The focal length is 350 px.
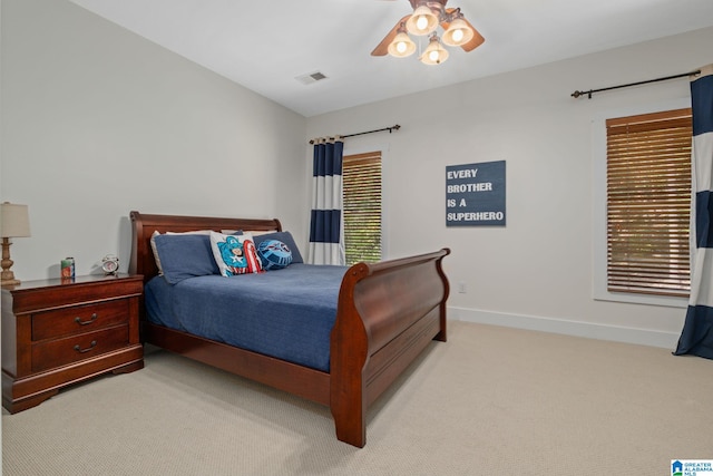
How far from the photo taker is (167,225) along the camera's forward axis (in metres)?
3.19

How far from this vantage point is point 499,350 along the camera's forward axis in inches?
118

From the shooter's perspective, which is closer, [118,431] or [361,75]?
[118,431]

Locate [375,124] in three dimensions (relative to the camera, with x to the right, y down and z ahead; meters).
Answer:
(0.25, -1.44, 4.50)

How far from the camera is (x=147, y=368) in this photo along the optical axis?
8.71ft

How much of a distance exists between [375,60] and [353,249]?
2266 mm

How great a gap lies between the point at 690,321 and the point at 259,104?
470cm

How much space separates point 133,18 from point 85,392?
2803 millimetres

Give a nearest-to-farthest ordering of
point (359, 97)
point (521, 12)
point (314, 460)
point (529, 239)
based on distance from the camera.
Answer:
1. point (314, 460)
2. point (521, 12)
3. point (529, 239)
4. point (359, 97)

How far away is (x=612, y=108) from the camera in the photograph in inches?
128

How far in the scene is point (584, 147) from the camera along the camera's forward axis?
338 centimetres

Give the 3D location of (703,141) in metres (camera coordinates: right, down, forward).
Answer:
(2.76, -0.77, 2.82)

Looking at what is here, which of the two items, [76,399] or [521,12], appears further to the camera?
[521,12]

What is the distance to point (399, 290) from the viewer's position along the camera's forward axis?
229 centimetres

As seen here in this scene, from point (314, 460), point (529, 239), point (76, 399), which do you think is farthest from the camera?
point (529, 239)

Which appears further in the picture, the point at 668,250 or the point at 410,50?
the point at 668,250

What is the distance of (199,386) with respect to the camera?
238cm

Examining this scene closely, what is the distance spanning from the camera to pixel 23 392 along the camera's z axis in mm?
2057

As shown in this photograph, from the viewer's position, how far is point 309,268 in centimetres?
350

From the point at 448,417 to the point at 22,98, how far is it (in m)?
3.45

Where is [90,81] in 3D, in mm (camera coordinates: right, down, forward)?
(-2070, -1215, 2764)

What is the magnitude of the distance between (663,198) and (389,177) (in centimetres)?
265

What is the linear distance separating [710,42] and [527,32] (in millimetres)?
1482
